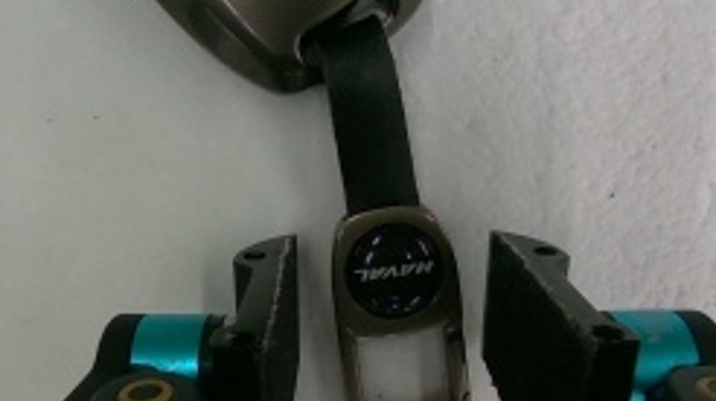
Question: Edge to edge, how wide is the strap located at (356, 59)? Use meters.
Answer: 0.011 m or so.

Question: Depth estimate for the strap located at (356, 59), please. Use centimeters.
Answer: The depth is 9.7 cm.

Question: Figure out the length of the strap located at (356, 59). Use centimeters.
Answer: 2.8 cm.

